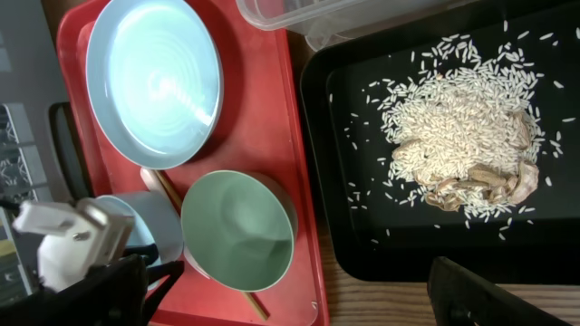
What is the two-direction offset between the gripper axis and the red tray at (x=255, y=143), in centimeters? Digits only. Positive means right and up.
[-3.4, -3.5]
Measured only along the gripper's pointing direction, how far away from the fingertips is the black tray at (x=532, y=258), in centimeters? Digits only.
9.6
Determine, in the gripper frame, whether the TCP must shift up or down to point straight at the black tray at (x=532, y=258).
down
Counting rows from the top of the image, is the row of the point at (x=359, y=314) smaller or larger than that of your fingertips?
Larger
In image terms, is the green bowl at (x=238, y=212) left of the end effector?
Yes
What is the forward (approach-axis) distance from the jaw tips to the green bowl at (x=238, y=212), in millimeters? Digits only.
194
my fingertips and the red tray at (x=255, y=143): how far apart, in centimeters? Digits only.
21.1
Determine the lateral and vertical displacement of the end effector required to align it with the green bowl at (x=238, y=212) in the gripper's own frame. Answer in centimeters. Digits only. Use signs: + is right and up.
[-5.3, -10.9]
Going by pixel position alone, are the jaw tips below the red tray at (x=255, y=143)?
Yes
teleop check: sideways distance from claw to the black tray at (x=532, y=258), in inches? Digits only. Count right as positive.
7.1
